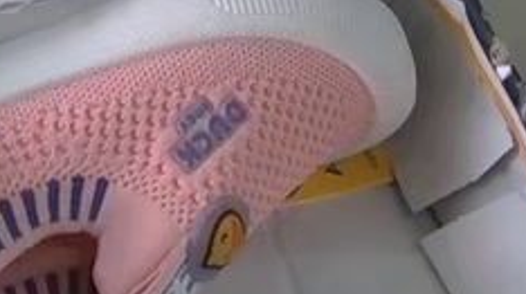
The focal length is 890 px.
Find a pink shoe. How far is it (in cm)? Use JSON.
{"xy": [111, 147], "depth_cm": 20.9}
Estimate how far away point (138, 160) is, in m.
0.209
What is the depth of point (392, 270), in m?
0.249
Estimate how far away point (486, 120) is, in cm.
22.7
